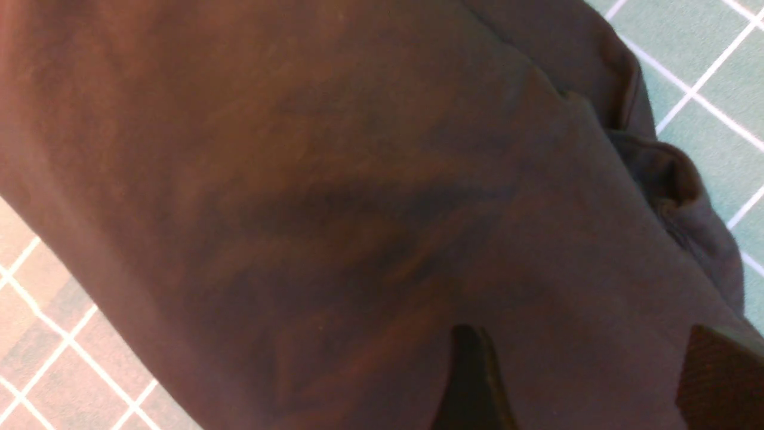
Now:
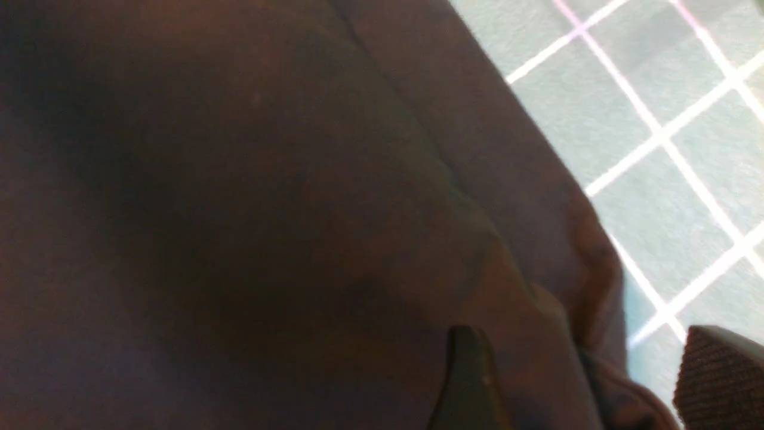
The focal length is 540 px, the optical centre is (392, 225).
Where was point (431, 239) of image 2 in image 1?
[482, 74]
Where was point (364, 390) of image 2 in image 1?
[457, 193]
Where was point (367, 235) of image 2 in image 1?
[434, 85]
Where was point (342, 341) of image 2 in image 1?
[434, 164]
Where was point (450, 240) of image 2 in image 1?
[497, 71]
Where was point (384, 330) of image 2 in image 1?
[462, 149]
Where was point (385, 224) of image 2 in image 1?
[446, 73]
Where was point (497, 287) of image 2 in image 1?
[541, 95]
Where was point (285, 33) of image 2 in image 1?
out of view
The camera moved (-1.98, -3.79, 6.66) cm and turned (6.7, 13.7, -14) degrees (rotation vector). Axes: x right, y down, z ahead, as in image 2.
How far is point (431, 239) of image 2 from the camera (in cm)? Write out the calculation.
Match in image 1: (482, 74)
Lens distortion: small
Without the rotation = (482, 74) rotated by (-6.7, -13.7, 14) degrees = (377, 151)
Disparity in y = 151 - 239 = -88 px
Pixels from centre = 151 - 225 = -74 px
Depth = (focal length × move down - pixels from centre × move ahead) / disparity = (540 × (-3.79) - (-74) × 6.66) / (-88) = (-2046.6 - (-492.84)) / (-88) = -1553.76 / (-88) = 17.7 cm
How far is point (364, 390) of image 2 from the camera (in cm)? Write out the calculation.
Match in image 1: (457, 193)
Lens distortion: small
Without the rotation = (457, 193) rotated by (-6.7, -13.7, 14) degrees = (326, 257)
Disparity in y = 257 - 390 = -133 px
Pixels from centre = 257 - 225 = 32 px
Depth = (focal length × move down - pixels from centre × move ahead) / disparity = (540 × (-3.79) - 32 × 6.66) / (-133) = (-2046.6 - 213.12) / (-133) = -2259.72 / (-133) = 17.0 cm
